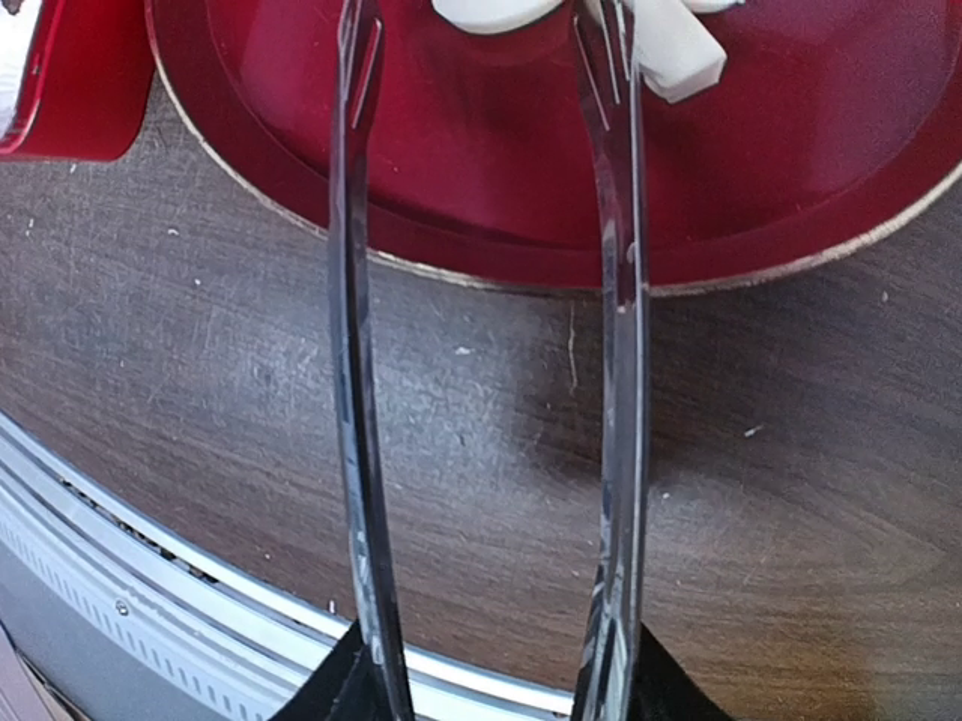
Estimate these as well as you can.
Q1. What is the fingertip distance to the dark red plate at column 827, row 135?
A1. About 14.9cm.

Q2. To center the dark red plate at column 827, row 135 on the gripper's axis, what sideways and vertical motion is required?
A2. 9.2cm to the right / 9.9cm up.

